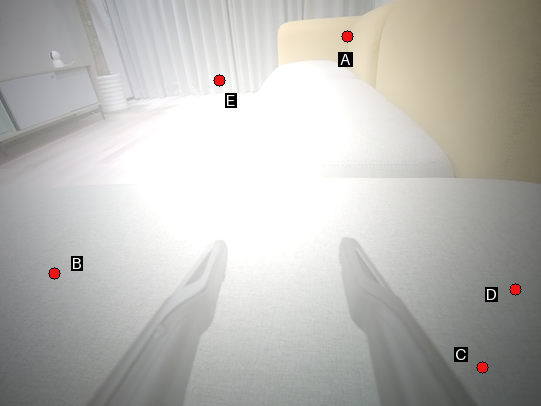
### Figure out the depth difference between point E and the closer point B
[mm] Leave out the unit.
3331

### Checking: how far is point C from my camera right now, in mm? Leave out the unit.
148

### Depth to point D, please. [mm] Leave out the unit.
193

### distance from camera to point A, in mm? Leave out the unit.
2378

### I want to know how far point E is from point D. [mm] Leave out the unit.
3818

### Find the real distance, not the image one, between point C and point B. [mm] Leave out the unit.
336

